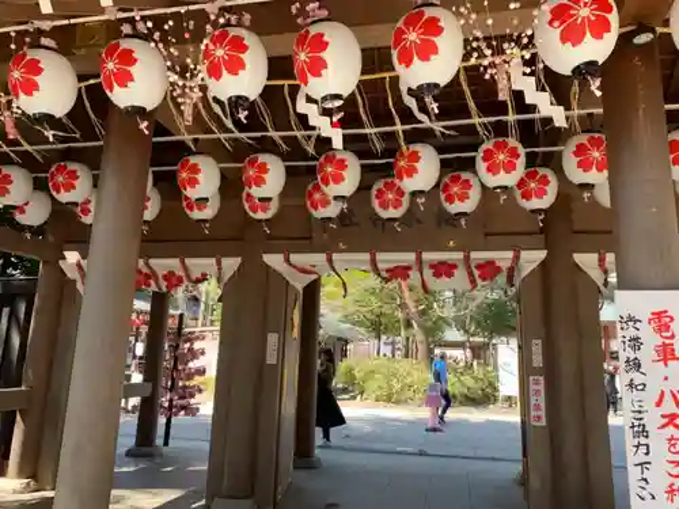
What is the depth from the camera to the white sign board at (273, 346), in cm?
570.1
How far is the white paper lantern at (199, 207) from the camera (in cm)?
510.5
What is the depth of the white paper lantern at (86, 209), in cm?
534.8
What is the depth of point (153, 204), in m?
5.285
